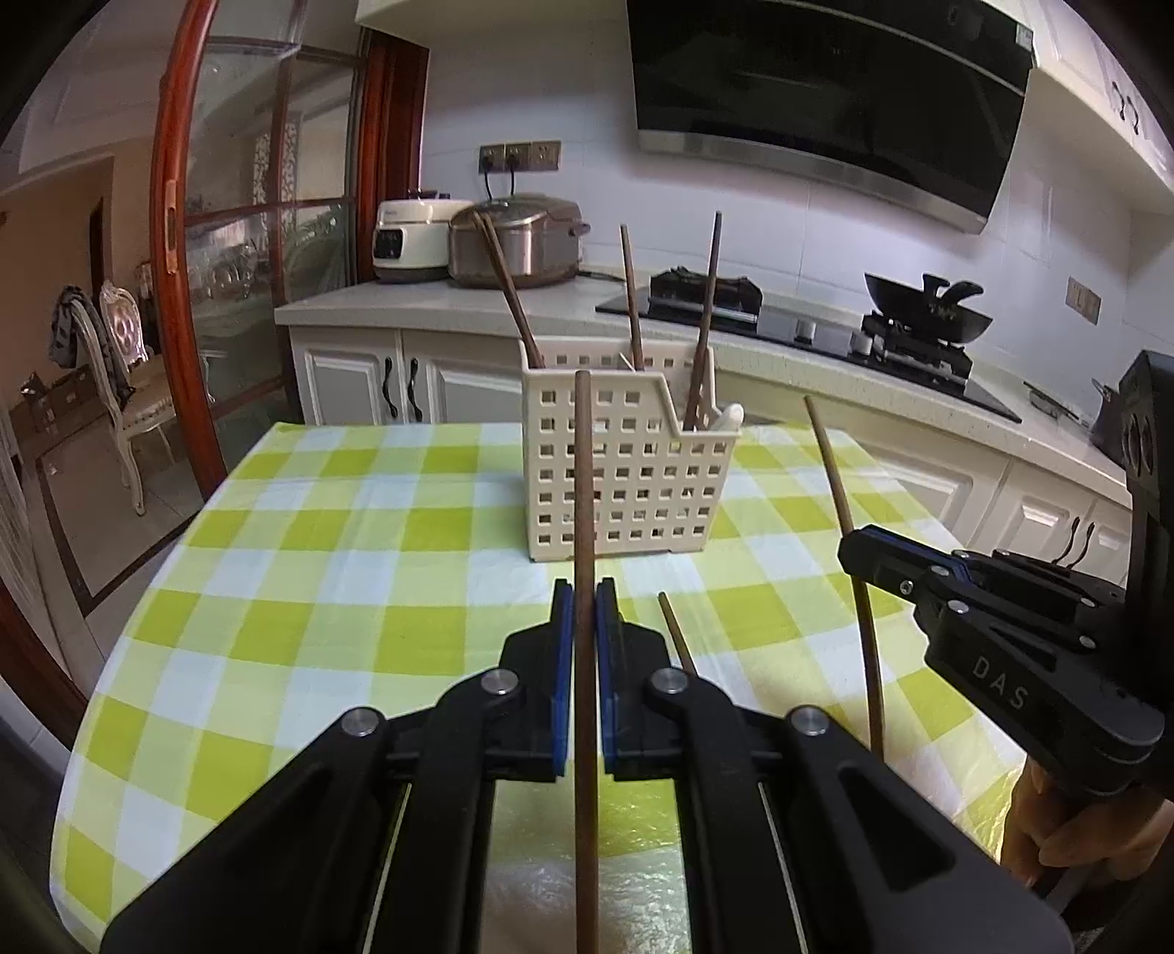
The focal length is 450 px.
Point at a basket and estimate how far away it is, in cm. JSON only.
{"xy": [658, 475], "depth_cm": 30.4}
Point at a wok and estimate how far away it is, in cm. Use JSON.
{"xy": [927, 312], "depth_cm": 60.5}
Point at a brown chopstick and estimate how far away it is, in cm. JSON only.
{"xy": [585, 419], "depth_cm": 17.7}
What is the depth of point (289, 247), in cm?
94.1
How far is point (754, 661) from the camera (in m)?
0.262
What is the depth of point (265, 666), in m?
0.218
